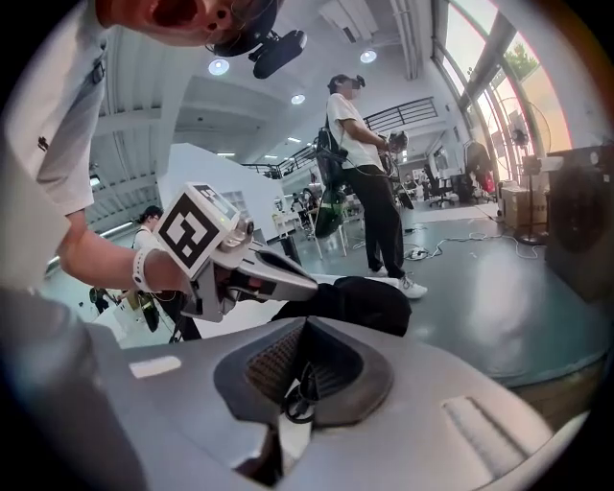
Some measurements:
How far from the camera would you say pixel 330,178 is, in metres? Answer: Approx. 0.930 metres.
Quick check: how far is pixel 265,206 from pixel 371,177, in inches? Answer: Approx. 184.6 inches.
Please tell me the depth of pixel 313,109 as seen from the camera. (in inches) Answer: Approx. 207.4 inches.
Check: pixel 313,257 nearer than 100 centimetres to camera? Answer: No.
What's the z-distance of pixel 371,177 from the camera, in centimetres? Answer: Approx. 75.4 centimetres.
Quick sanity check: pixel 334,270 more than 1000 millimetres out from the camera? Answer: Yes.
